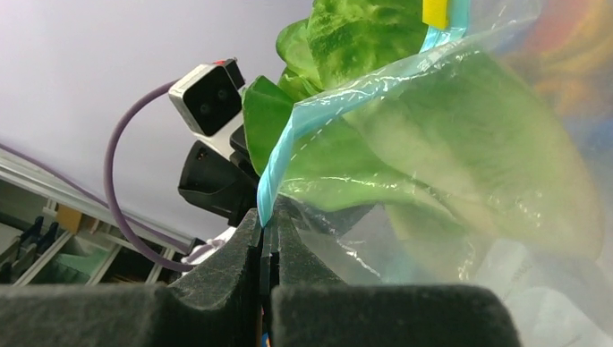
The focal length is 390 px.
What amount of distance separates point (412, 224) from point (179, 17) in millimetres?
582

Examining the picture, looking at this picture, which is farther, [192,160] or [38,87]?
[38,87]

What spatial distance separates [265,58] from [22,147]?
504mm

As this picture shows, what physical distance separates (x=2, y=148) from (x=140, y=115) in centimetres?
29.1

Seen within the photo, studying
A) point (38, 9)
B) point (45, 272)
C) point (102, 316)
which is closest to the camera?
point (102, 316)

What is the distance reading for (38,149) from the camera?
2.349 ft

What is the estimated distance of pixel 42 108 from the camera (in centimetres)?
68.1

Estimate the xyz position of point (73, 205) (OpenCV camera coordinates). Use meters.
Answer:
(-0.458, 0.062, 0.735)

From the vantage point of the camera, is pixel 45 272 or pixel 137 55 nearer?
pixel 137 55

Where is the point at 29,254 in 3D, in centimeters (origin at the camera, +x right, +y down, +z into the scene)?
(-171.4, 50.1, 229.1)

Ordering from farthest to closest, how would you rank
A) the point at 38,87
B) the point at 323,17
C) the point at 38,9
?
the point at 38,87
the point at 38,9
the point at 323,17

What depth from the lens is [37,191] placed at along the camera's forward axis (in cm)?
72.0

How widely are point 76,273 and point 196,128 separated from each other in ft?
8.099

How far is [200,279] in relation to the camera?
0.080m

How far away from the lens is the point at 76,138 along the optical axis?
706 mm

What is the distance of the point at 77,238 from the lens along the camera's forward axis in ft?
7.969

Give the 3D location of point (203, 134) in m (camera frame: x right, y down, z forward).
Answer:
(-0.076, -0.029, 0.281)

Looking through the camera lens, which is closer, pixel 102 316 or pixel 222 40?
pixel 102 316

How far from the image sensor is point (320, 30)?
6.50 inches

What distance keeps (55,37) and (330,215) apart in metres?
0.687

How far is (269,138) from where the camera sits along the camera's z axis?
0.598 feet

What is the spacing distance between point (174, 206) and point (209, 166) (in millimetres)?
471

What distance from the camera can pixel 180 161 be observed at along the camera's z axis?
726mm
